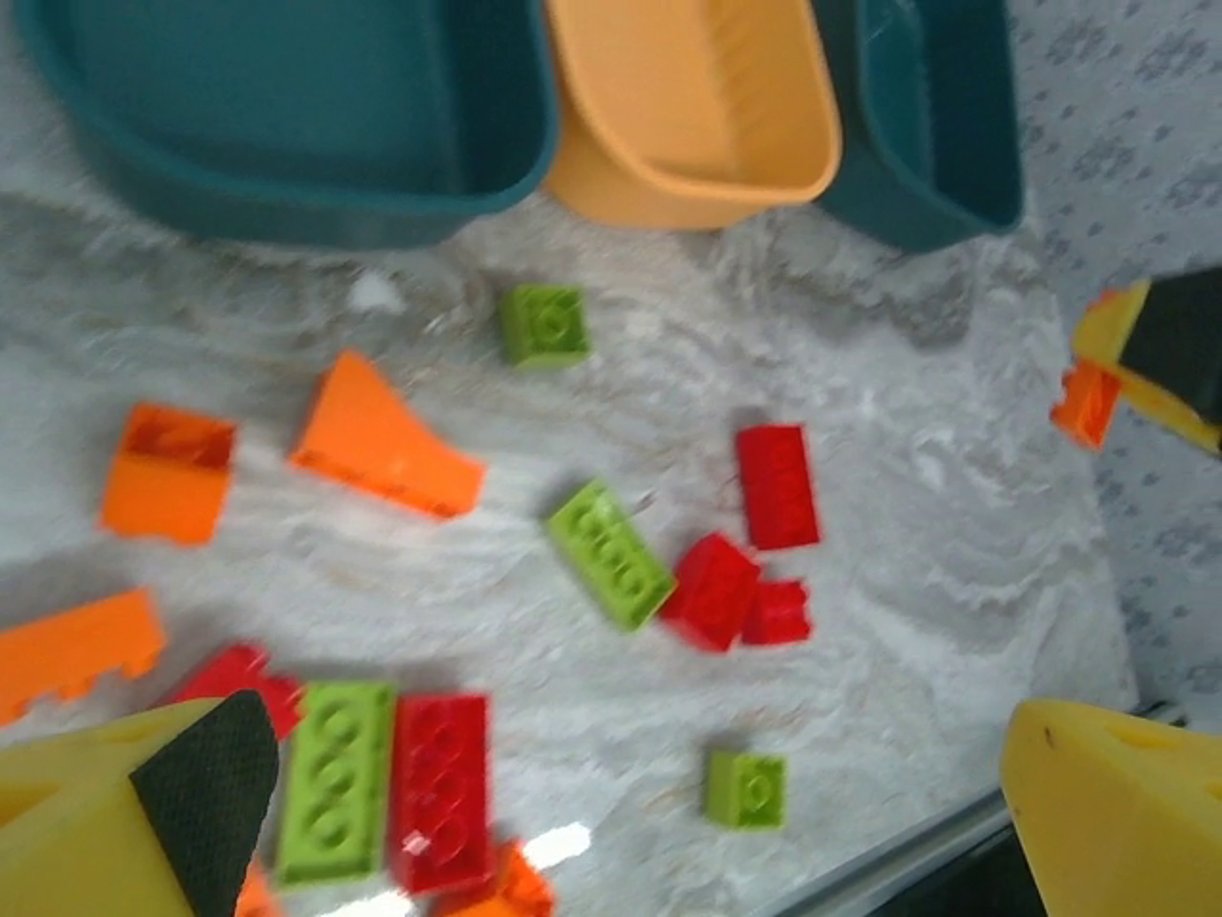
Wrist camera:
[request] What would you say the width of the square green brick at 745,788 is, in centimeters? Round it. Leave out the unit.
[reply] 4
[request] Give me the depth of the square green brick at 745,788. (in centimeters) Round it. Leave out the unit.
[reply] 33
[request] Please report the distance between the lens and the orange tub at 701,125. (in centimeters) Round it. Leave out the unit.
[reply] 42
